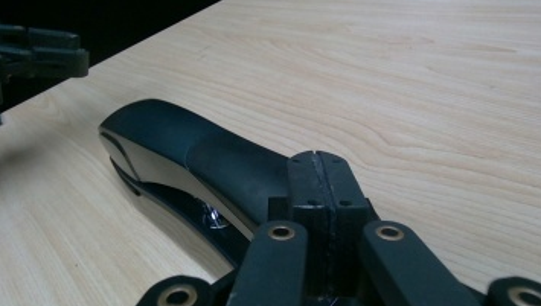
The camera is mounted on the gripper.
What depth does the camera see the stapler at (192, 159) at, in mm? Depth: 179 mm.
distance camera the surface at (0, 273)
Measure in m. The depth is 0.224 m.
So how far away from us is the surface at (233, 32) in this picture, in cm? 47.6 cm or so.
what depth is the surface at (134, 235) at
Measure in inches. Estimated at 8.8 in.
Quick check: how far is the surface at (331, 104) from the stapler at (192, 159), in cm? It comes to 15.0 cm.
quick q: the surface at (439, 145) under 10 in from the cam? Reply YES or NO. YES
